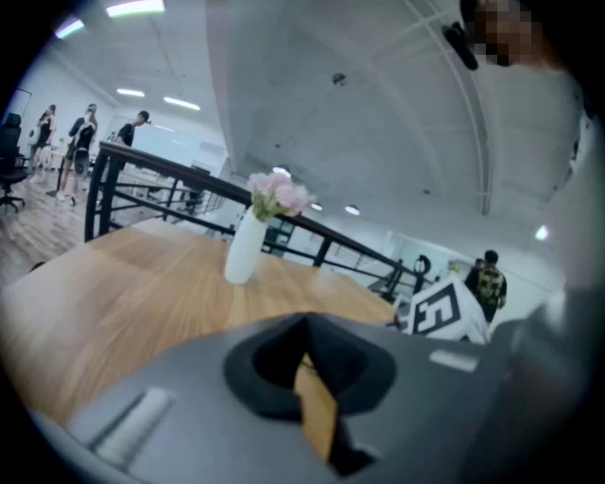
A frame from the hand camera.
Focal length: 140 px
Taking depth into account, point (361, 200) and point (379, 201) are 27.7in apart.
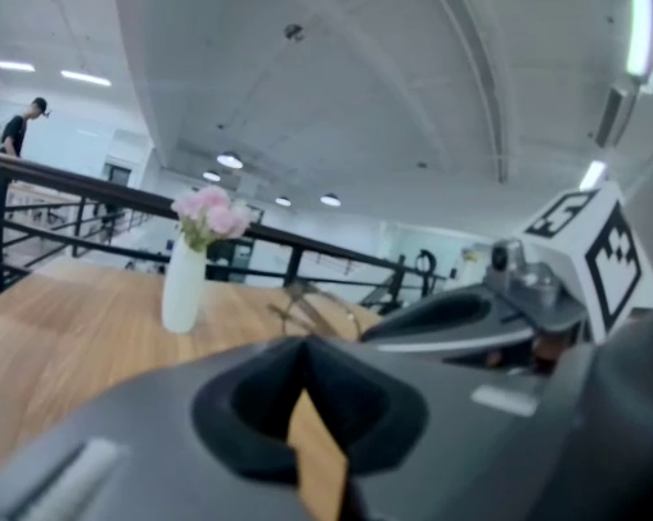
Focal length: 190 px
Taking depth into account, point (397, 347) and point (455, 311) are 2.4in apart.
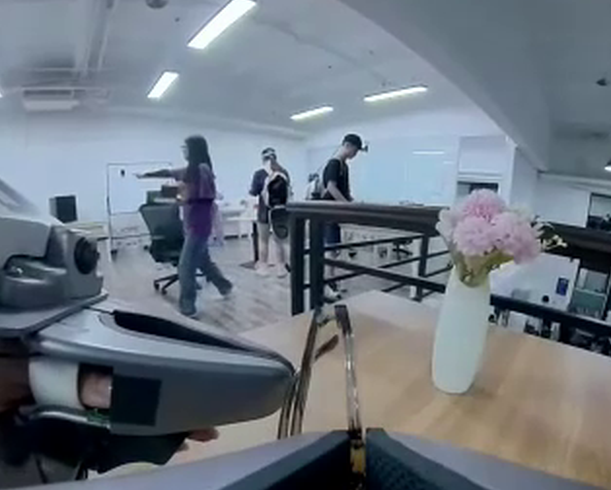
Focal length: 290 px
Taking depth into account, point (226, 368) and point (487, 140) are 202.1in apart.
